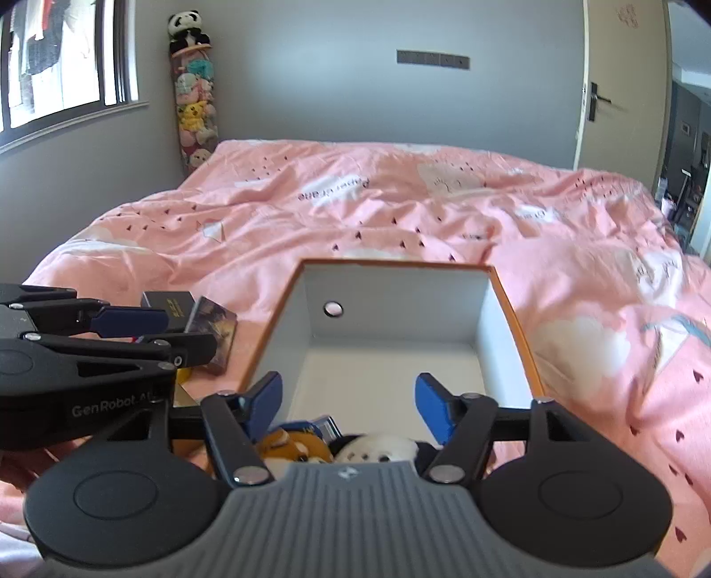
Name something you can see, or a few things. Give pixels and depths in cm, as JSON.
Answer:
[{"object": "pink bedspread", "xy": [400, 200], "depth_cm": 64.6}]

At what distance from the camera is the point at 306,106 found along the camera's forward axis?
169.6 centimetres

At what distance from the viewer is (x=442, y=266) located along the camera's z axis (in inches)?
13.05

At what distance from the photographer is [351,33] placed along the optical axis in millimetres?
1422

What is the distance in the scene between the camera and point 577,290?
32.5cm

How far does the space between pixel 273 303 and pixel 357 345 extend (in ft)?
0.41

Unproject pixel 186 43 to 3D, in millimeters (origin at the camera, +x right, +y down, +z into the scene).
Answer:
(-1032, -1575, 1408)

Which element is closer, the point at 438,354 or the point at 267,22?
the point at 438,354

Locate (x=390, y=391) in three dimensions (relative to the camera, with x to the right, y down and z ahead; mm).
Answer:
(41, 99, 324)

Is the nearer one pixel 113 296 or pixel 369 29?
pixel 113 296

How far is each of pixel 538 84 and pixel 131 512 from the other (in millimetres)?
2171

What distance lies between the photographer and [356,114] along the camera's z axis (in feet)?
5.54

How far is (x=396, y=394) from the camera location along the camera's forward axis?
1.053ft

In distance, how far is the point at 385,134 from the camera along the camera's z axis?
173.0 centimetres

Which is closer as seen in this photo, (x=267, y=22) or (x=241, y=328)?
(x=241, y=328)

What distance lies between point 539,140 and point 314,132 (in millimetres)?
1357

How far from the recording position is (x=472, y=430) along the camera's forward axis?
2.83 inches

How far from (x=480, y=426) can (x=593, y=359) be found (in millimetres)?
282
